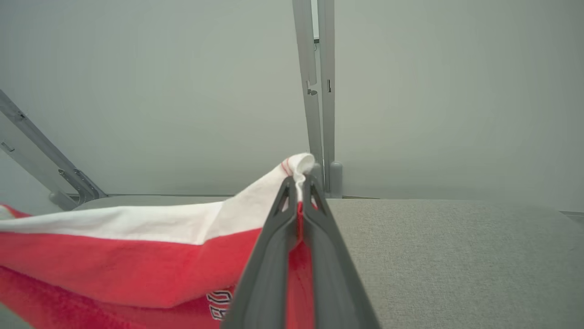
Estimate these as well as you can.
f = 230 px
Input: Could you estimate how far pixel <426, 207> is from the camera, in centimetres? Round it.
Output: 41 cm
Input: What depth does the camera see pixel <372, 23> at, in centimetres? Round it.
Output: 45 cm
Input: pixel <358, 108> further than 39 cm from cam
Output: yep
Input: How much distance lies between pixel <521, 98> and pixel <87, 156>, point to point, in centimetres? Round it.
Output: 137 cm
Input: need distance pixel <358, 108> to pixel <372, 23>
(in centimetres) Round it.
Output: 19 cm
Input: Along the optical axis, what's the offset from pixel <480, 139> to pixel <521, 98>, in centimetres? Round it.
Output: -8 cm
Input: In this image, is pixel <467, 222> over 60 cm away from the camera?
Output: nope
